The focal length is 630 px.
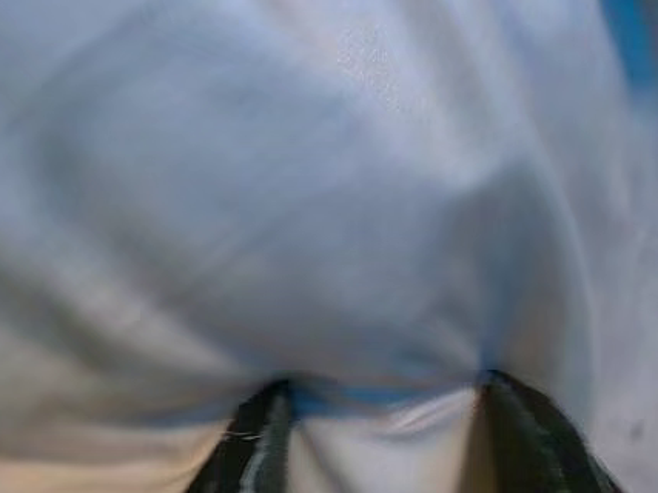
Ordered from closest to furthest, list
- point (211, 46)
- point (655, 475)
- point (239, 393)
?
point (211, 46)
point (239, 393)
point (655, 475)

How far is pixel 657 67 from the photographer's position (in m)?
0.110

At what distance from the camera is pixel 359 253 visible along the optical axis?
0.271 feet

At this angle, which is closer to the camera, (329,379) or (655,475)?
(329,379)

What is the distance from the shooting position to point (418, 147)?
8.1 centimetres

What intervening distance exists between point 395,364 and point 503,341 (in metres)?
0.020

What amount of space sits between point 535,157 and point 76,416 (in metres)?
0.078

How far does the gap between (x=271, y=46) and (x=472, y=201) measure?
33 mm

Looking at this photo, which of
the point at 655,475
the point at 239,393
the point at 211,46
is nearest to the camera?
the point at 211,46

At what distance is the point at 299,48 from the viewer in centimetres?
7.8

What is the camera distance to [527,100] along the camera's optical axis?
9.2 centimetres

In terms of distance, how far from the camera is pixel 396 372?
0.098m

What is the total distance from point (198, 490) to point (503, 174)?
0.195ft

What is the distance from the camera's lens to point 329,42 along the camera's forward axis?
7.9cm

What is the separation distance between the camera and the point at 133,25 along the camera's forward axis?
76 millimetres

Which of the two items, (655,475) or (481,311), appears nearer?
(481,311)

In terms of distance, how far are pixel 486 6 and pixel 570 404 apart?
0.069 m

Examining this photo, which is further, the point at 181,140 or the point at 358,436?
the point at 358,436

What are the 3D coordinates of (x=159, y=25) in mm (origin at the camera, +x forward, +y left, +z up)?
(76, 20, 26)

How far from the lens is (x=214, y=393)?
3.73 inches

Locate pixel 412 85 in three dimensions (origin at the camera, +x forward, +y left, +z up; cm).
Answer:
(8.2, -1.1, 2.1)

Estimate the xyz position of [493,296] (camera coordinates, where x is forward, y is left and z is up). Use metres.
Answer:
(0.097, -0.026, -0.008)

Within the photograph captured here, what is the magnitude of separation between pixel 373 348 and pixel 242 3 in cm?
5.0
